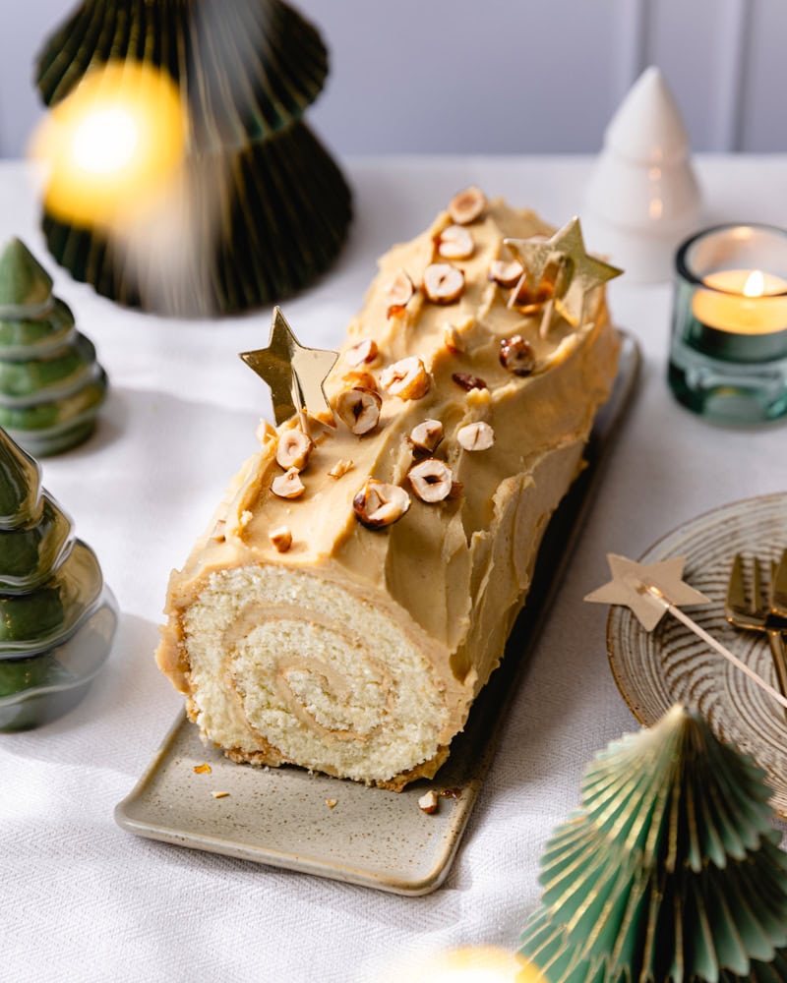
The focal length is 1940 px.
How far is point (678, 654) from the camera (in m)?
0.68
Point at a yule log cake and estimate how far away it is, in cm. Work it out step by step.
Location: (398, 509)
Opposite edges: (256, 760), (571, 224)
Size in pixels = sqrt((571 - 256)**2 + (760 - 224)**2) = 622 px
Physical size ~ 21.0 cm
Distance = focal length * physical size / size in pixels = 1940 * 21.0 / 622 = 65.5 cm
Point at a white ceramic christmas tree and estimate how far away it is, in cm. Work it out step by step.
Location: (643, 184)
Opposite edges: (635, 280), (651, 66)
Size in pixels = sqrt((651 - 635)**2 + (280 - 66)**2) = 215 px
Physical size ~ 9.8 cm
Distance = focal length * physical size / size in pixels = 1940 * 9.8 / 215 = 88.4 cm
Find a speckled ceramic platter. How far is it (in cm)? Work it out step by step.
Location: (359, 811)
Opposite edges: (245, 858), (638, 359)
Size in pixels = sqrt((638 - 245)**2 + (858 - 359)**2) = 635 px
Physical size ~ 21.4 cm
Distance = focal length * physical size / size in pixels = 1940 * 21.4 / 635 = 65.4 cm
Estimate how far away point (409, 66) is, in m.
1.11
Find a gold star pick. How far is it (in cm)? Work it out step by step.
Location: (647, 588)
Opposite edges: (588, 594), (709, 599)
Size in pixels = sqrt((709 - 588)**2 + (599 - 594)**2) = 121 px
Physical size ~ 4.3 cm
Distance = focal length * physical size / size in pixels = 1940 * 4.3 / 121 = 68.9 cm
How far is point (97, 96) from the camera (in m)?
0.83
